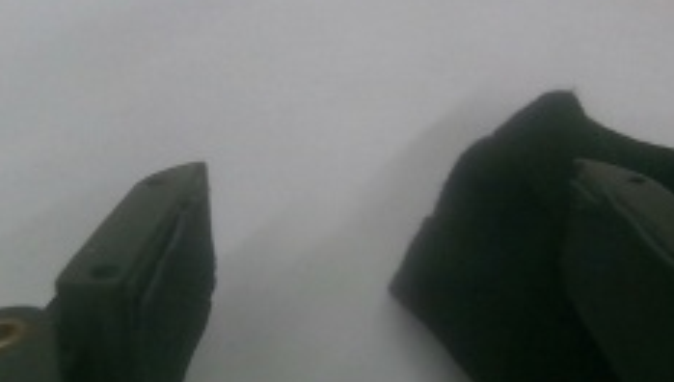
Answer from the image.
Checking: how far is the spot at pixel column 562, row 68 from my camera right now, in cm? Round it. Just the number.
16

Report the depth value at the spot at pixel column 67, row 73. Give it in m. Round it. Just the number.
0.14

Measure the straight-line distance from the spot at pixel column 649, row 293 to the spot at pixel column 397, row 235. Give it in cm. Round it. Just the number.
6

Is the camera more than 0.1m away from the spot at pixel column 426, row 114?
Yep

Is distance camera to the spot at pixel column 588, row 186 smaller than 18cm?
Yep

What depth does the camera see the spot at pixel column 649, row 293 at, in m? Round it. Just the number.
0.08

